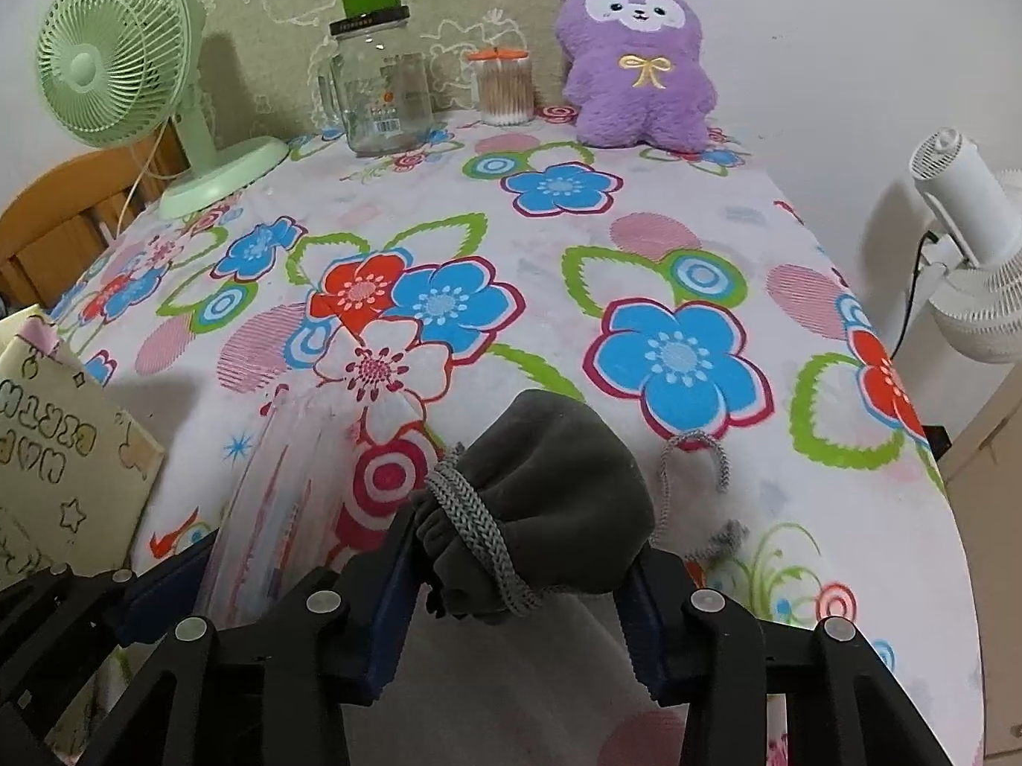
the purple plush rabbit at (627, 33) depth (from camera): 29 centimetres
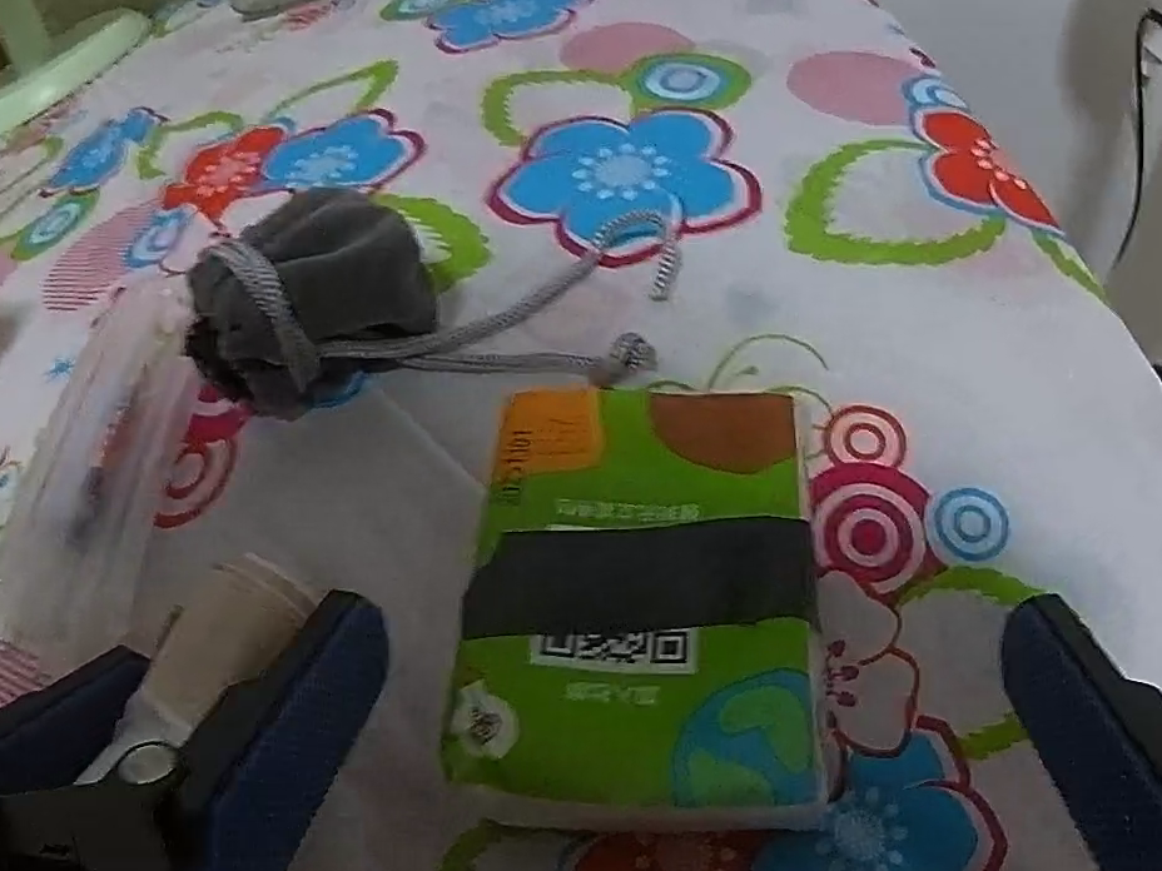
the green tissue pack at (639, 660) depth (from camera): 10 centimetres
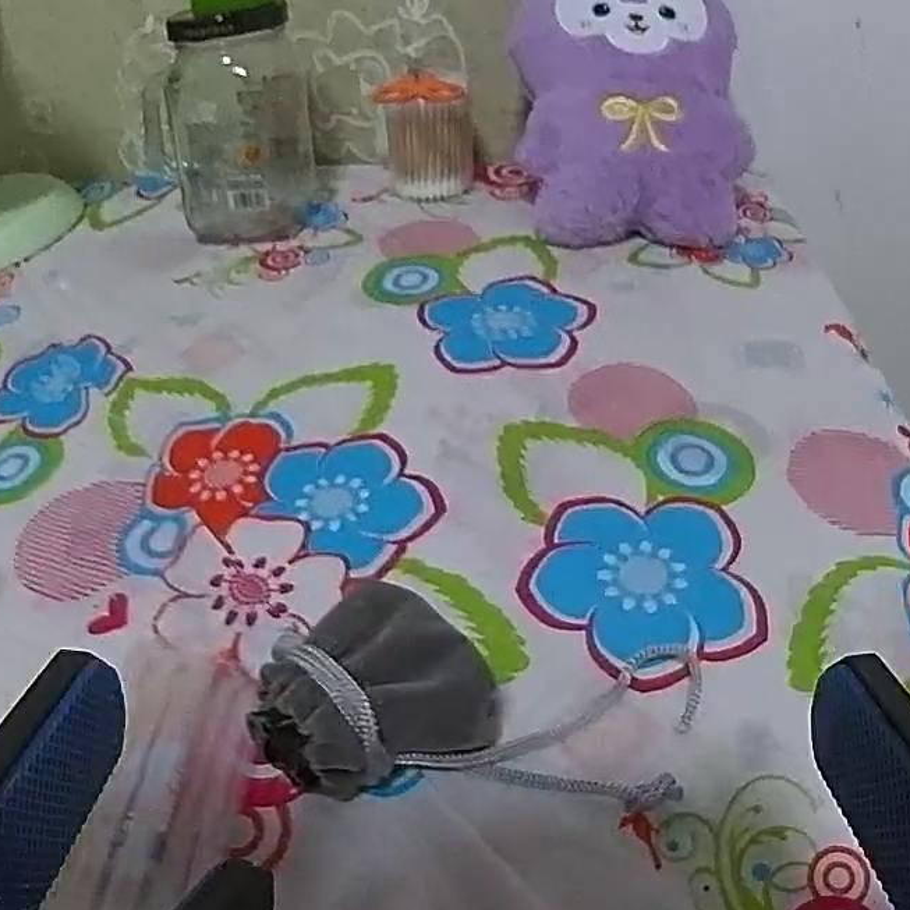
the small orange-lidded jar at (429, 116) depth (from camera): 50 centimetres
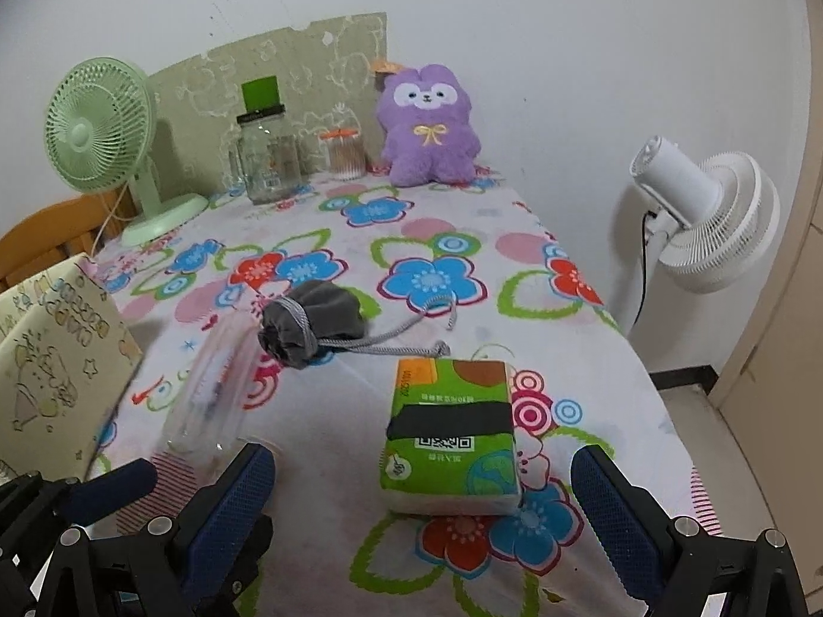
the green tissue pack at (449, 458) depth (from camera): 14 centimetres
